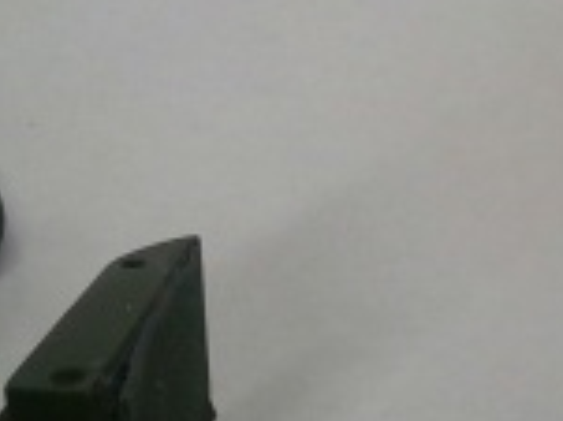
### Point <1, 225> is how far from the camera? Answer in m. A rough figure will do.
0.15 metres

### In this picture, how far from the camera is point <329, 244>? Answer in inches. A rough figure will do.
7 inches

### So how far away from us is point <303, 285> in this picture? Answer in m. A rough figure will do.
0.16 metres

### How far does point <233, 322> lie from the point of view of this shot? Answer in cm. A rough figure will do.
16 centimetres

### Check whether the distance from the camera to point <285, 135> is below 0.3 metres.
Yes

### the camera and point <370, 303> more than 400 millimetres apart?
No

